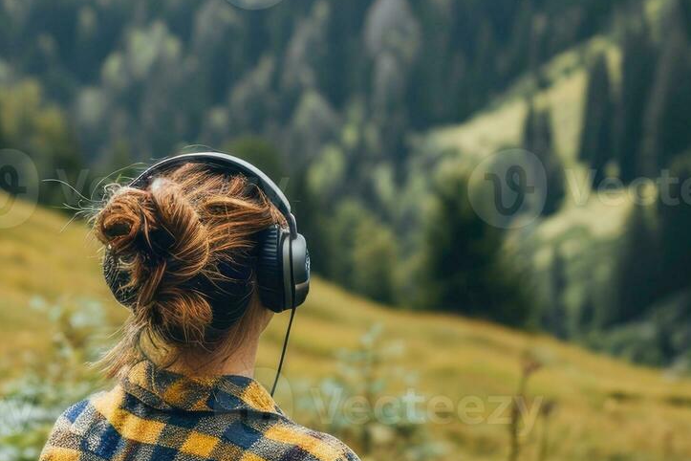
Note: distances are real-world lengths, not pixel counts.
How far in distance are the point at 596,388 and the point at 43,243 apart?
20.2 meters

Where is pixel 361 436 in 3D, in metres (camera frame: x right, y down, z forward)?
(0.18, 2.32, 10.58)

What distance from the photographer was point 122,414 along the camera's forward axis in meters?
2.92

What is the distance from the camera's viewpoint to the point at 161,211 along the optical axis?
2.69 metres

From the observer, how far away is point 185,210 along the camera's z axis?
8.83ft

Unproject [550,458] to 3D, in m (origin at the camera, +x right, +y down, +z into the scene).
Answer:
(3.21, 3.59, 14.86)

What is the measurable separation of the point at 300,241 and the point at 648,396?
32.1 meters

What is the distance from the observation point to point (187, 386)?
2.83 m

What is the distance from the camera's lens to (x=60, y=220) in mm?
44972

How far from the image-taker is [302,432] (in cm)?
277

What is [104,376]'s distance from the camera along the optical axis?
134 inches

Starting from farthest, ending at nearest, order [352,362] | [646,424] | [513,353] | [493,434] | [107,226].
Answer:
[513,353] → [646,424] → [493,434] → [352,362] → [107,226]

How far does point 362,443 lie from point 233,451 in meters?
8.02

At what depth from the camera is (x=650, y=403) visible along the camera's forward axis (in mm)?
30039

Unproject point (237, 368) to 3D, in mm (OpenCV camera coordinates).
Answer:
(-340, 434, 2933)

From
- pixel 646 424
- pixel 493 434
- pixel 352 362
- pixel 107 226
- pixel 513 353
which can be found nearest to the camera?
pixel 107 226

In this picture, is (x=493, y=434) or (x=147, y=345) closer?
(x=147, y=345)

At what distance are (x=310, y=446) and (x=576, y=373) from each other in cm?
3430

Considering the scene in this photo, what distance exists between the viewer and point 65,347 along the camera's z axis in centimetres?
705

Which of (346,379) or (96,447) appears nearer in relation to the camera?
(96,447)

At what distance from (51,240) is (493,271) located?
27.4m

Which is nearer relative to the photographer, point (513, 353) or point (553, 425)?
point (553, 425)

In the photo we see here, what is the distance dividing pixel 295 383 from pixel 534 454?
162 inches
